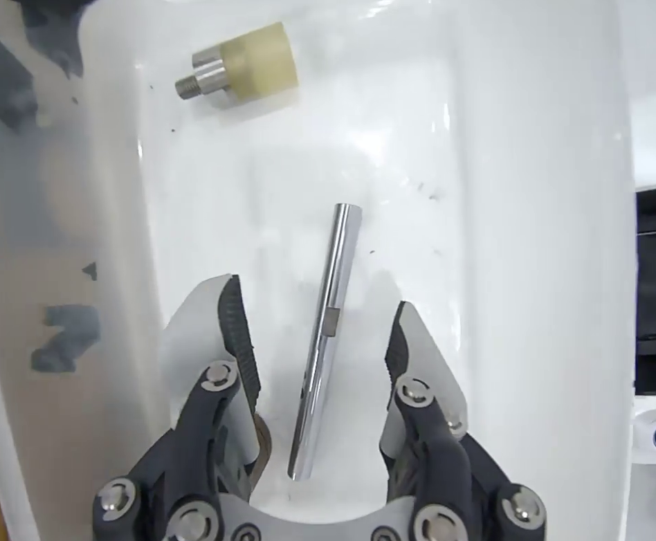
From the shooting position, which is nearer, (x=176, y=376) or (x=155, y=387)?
(x=176, y=376)

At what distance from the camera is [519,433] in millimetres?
171

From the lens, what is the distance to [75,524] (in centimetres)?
11.8

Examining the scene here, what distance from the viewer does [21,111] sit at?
0.127m

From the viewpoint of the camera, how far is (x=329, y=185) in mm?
181

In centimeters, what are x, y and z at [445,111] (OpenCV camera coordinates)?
(5.8, -7.9, 17.5)

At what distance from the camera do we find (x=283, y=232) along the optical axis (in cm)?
18.4

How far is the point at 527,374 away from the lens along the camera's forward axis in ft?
0.560

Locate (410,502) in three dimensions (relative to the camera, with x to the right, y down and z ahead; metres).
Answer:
(0.017, 0.046, 0.062)

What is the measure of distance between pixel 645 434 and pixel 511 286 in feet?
1.682

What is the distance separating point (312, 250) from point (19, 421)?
14.5 cm

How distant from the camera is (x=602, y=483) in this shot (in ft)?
0.547

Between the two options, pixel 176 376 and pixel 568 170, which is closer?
pixel 176 376

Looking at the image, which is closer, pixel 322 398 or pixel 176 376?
pixel 176 376

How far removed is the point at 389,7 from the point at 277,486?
0.879 feet

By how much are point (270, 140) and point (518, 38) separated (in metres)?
0.132

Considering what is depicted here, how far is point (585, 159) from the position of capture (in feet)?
0.550
